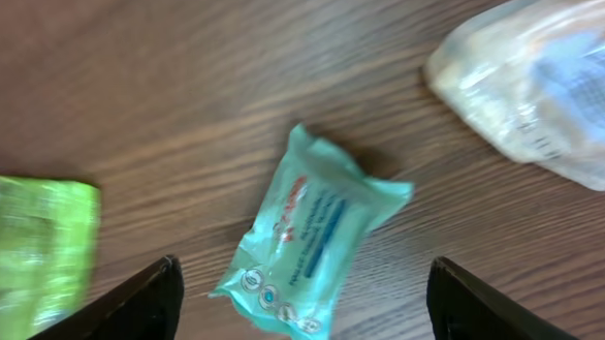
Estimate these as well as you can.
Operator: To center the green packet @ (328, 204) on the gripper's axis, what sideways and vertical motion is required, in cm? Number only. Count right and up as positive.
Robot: [1, -3]
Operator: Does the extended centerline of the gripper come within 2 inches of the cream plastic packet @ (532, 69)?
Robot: No
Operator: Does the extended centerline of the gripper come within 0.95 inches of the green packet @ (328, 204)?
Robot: No
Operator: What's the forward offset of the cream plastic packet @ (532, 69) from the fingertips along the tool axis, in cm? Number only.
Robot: 9
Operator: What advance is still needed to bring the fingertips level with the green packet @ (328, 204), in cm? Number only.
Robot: 9
